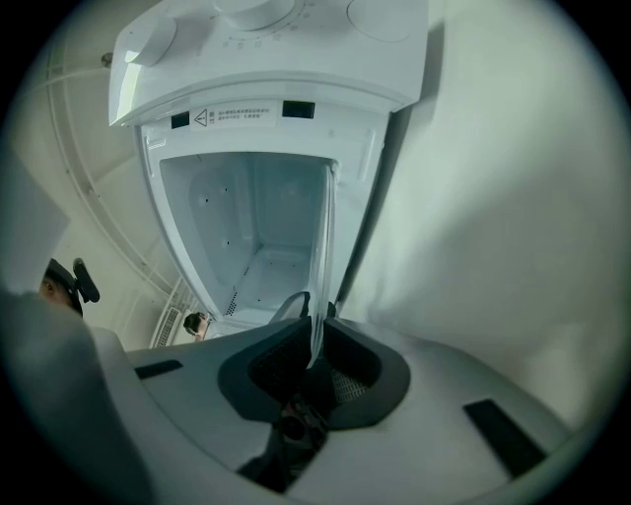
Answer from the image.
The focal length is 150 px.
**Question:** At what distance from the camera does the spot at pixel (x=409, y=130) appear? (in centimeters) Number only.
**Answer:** 9.0

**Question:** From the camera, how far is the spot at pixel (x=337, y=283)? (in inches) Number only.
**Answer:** 7.3

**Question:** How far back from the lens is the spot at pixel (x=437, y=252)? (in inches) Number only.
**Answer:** 3.0

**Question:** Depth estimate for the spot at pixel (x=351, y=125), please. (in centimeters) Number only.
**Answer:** 8.8

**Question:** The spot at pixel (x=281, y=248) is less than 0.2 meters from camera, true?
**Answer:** No.

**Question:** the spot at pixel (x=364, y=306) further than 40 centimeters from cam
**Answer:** No.

